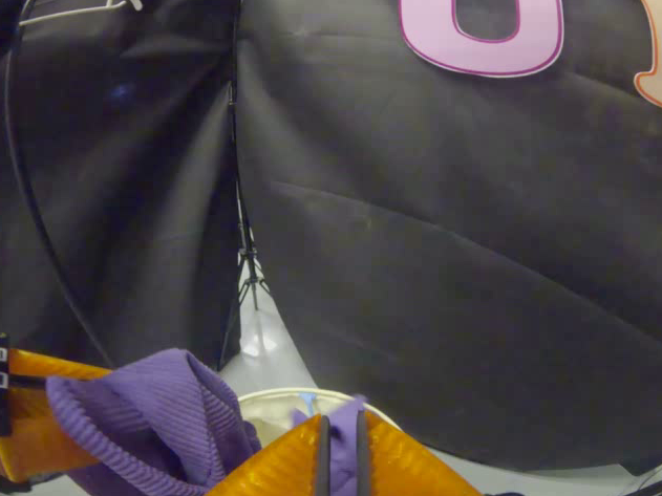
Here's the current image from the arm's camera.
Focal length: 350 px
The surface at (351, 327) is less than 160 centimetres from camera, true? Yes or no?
Yes.
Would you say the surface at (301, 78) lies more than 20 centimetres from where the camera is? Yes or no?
Yes.
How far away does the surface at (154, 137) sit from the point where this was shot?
58.2 centimetres.
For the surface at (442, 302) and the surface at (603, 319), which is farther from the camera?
The surface at (442, 302).
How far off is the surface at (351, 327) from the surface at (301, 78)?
64.1 centimetres.
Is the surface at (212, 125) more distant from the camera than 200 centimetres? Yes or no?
No.
